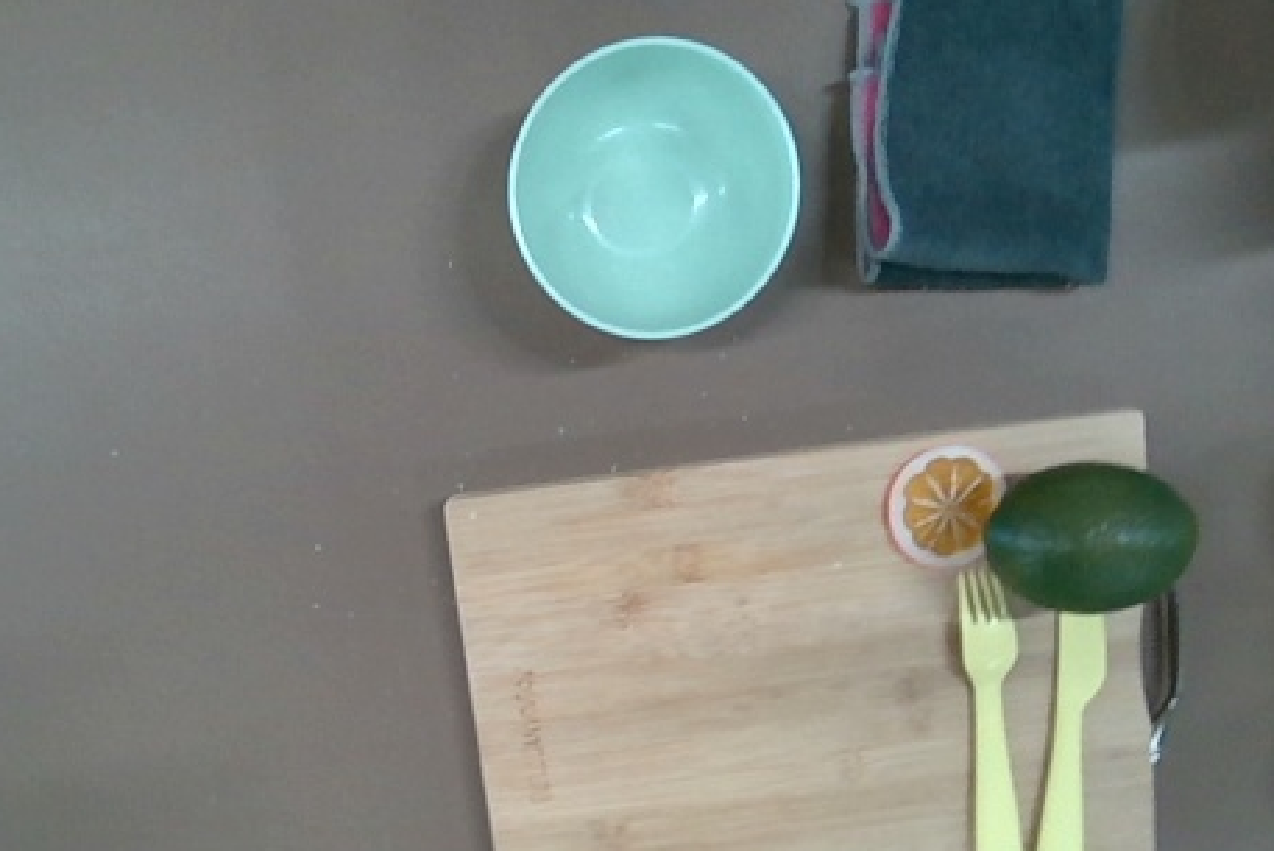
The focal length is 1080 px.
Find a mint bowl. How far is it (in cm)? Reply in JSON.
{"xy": [650, 185], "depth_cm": 48.0}
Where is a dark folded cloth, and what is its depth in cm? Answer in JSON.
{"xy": [985, 121], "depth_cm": 46.9}
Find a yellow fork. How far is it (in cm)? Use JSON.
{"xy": [991, 724], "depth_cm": 51.7}
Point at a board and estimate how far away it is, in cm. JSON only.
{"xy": [734, 690], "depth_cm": 51.8}
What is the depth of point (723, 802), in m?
0.529
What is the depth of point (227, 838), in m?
0.549
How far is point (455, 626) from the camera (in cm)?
52.8
